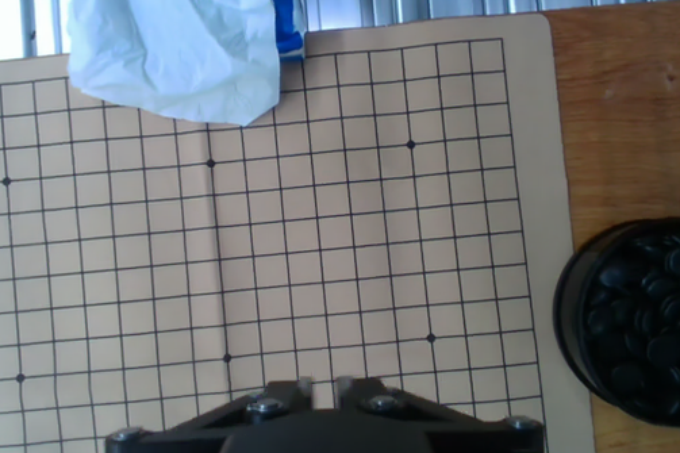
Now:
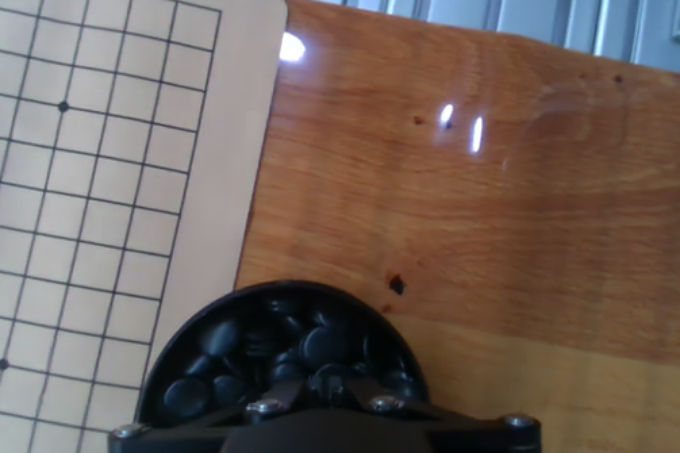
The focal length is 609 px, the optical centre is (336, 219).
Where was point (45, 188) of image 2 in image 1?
[417, 207]
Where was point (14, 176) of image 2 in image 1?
[392, 204]
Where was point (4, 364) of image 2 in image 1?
[432, 337]
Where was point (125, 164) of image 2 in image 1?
[469, 173]
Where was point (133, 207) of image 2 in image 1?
[485, 202]
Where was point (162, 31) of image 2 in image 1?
[465, 67]
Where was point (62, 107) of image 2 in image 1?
[410, 145]
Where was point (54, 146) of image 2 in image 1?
[414, 175]
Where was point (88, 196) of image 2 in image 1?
[451, 204]
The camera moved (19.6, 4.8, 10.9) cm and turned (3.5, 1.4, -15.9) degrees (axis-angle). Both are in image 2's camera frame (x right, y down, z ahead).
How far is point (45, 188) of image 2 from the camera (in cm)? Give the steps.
Match in image 1: (417, 207)
Lens distortion: small
With the camera's turn undone = (417, 207) rotated by (-3.5, -1.4, 15.9) degrees = (397, 264)
Parallax in x = 397 − 45 = 352 px
Pixels from centre = 397 − 336 = 61 px
Depth = (focal length × move right − pixels from centre × move ahead) / parallax = (609 × 19.6 − 61 × 10.9) / 352 = (11936.4 − 664.9) / 352 = 11271.5 / 352 = 32.0 cm
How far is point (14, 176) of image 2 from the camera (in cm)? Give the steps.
Match in image 1: (392, 204)
Lens distortion: small
With the camera's turn undone = (392, 204) rotated by (-3.5, -1.4, 15.9) degrees = (374, 255)
Parallax in x = 374 − 14 = 360 px
Pixels from centre = 374 − 336 = 38 px
Depth = (focal length × move right − pixels from centre × move ahead) / parallax = (609 × 19.6 − 38 × 10.9) / 360 = (11936.4 − 414.2) / 360 = 11522.2 / 360 = 32.0 cm
